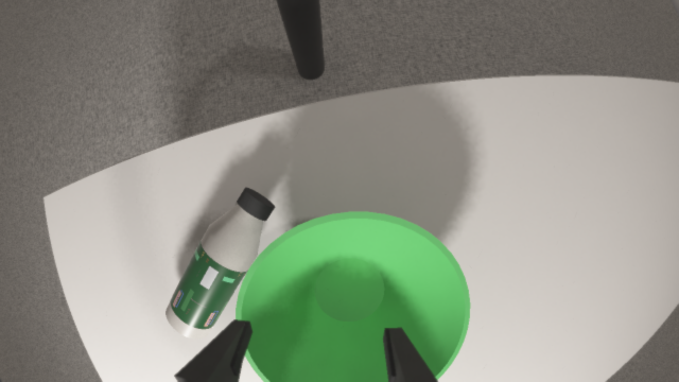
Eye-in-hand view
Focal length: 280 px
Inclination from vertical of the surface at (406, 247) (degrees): 29°
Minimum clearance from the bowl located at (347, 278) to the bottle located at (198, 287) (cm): 2.7 centimeters
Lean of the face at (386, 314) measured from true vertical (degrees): 36°
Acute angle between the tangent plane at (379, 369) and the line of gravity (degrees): 30°
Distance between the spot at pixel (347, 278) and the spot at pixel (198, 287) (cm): 13.1 centimeters
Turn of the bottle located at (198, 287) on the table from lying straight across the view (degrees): 56°
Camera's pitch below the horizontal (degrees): 89°
